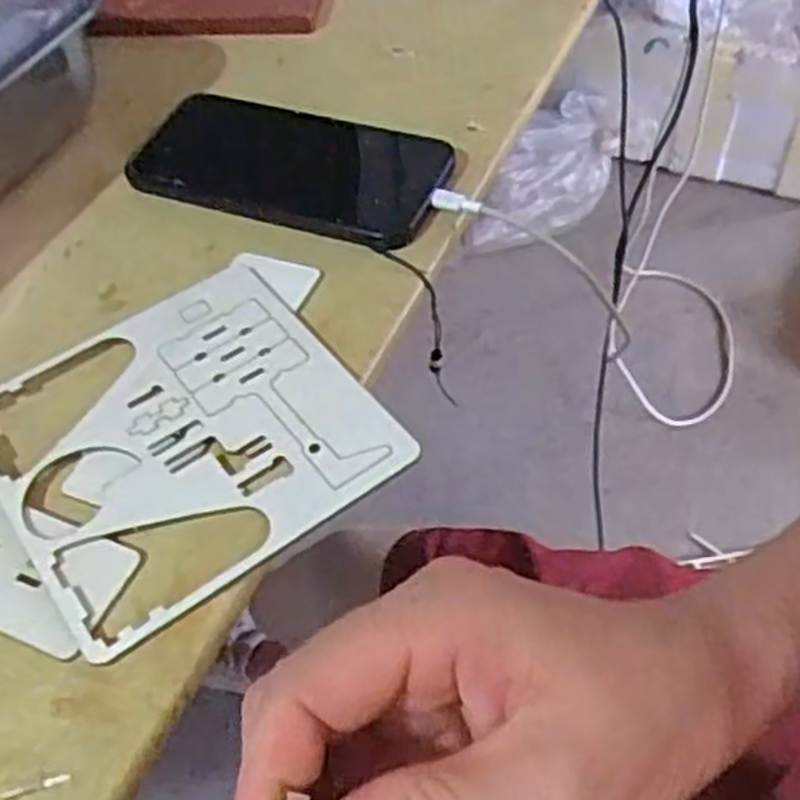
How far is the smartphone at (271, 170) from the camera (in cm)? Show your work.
Edge pixels: (138, 150), (431, 208)
True size across the view ~ 15.4 cm
Size in the image = sqrt((431 - 138)**2 + (208 - 150)**2) = 299 px
Focal length ~ 920 px
Distance = focal length * true size / size in the image = 920 * 15.4 / 299 = 47.4 cm
